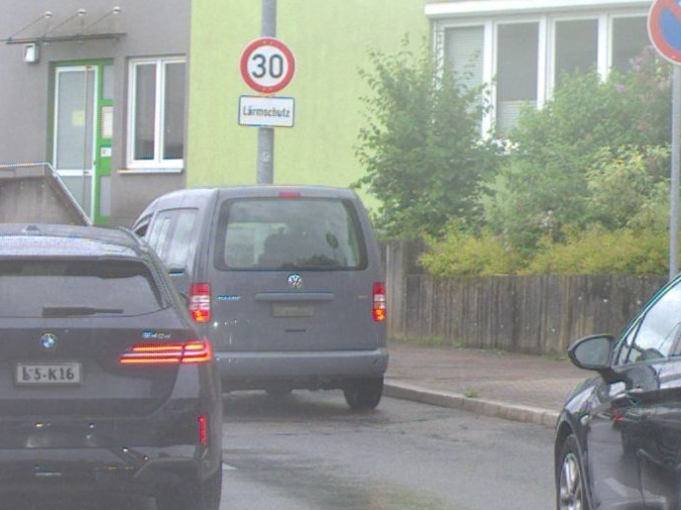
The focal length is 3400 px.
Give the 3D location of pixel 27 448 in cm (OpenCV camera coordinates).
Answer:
(-144, 88, 1567)

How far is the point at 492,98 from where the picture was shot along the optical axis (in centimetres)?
3935

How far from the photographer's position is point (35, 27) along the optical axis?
5217cm

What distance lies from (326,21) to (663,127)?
7490 millimetres

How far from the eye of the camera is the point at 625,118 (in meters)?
37.1

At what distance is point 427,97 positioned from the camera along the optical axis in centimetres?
3889

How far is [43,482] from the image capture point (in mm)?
15761

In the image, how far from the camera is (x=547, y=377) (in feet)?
96.2

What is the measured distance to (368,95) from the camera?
1683 inches

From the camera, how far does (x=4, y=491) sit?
51.9ft

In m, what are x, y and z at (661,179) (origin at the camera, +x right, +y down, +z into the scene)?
(3.21, -0.75, 33.90)

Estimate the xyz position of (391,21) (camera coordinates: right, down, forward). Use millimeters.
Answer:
(630, -2910, 42510)

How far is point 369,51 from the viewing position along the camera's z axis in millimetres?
42729
